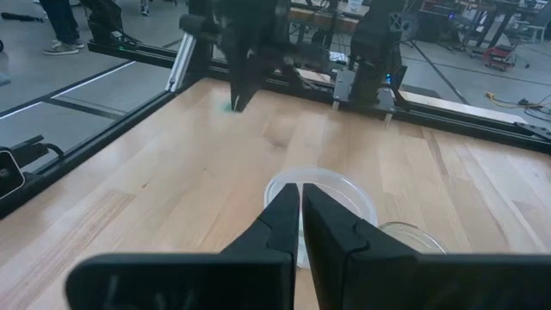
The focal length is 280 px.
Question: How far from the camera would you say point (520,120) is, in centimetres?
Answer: 63.4

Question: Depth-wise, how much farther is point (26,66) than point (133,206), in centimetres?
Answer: 209.7

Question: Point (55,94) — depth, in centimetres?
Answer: 207.6

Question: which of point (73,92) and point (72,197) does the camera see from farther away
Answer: point (73,92)

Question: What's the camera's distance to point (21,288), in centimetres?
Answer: 21.2

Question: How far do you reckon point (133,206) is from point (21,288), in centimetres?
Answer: 10.5

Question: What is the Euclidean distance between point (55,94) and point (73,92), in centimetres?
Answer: 11.5

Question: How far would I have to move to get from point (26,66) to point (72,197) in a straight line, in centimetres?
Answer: 296.0

